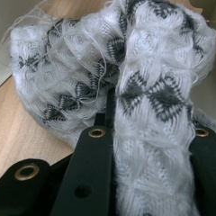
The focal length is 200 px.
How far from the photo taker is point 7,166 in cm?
10.7

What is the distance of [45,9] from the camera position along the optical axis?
175mm

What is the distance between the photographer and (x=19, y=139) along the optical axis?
0.373 feet

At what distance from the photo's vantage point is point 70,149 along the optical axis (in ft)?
0.331

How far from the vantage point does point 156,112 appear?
6.4cm

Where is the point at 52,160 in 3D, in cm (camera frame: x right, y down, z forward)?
(-2.9, 2.8, 10.4)

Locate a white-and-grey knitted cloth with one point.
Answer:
(130, 68)

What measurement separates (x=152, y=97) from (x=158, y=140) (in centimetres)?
1.4

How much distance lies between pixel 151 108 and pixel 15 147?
84 mm

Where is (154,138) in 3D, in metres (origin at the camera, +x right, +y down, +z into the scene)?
(0.016, 0.010, 0.064)

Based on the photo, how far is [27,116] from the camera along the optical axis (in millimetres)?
121

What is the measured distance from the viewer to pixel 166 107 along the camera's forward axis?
0.064 metres

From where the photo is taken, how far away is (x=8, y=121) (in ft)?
0.395
